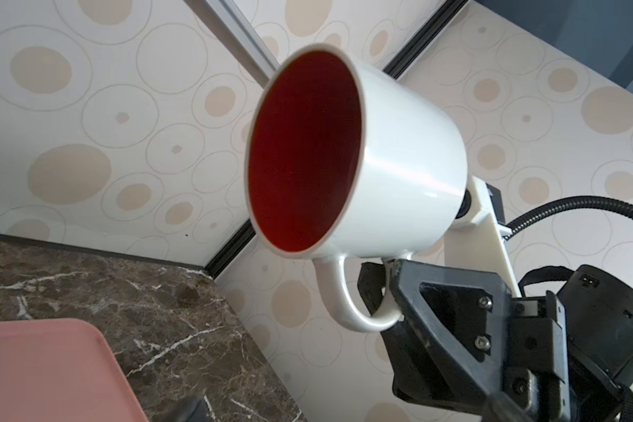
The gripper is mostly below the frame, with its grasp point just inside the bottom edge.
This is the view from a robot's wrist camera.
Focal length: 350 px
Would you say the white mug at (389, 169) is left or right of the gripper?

right

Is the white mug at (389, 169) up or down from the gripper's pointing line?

up

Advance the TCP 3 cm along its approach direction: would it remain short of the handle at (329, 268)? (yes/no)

Yes.

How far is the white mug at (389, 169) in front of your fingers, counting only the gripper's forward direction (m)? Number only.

0.069

